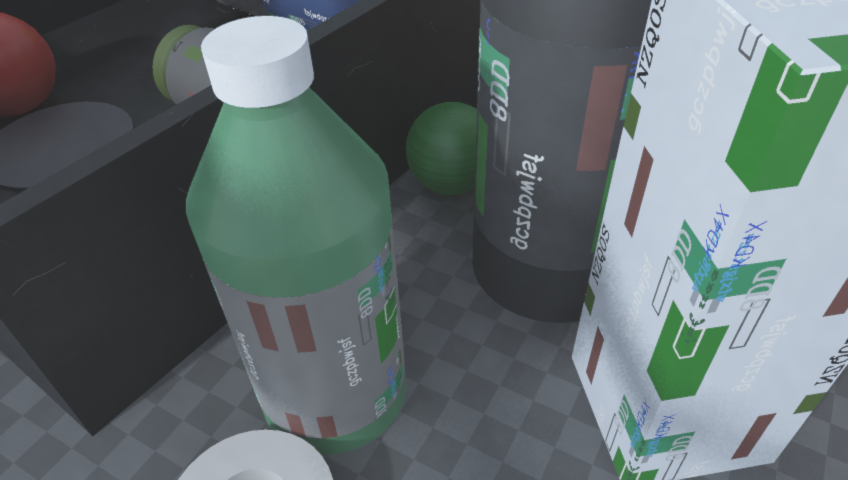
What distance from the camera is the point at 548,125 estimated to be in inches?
10.00

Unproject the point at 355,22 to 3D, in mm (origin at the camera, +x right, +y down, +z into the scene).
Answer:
(-35, -111, 327)

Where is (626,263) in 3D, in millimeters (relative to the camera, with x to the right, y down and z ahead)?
(74, 9, 236)

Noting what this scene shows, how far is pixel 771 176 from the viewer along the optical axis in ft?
0.503

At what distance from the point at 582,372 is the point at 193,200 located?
19.3 centimetres

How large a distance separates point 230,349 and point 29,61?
0.931ft

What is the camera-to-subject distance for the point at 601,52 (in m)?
0.228

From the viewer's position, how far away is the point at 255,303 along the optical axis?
0.707 feet

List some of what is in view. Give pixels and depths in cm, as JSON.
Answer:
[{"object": "bottle", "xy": [298, 241], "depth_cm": 19.8}, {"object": "coaster", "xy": [56, 140], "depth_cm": 45.4}]

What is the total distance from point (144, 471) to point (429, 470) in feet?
0.412

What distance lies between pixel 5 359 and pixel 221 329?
109 millimetres

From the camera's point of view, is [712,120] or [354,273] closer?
[712,120]

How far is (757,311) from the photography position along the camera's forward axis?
193mm

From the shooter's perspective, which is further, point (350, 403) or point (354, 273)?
point (350, 403)

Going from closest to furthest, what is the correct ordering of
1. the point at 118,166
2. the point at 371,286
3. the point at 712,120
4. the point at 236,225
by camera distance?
the point at 712,120 < the point at 236,225 < the point at 371,286 < the point at 118,166

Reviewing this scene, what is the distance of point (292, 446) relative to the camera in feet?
0.883

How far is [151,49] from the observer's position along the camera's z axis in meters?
0.554

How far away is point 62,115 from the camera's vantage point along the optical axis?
1.564 feet
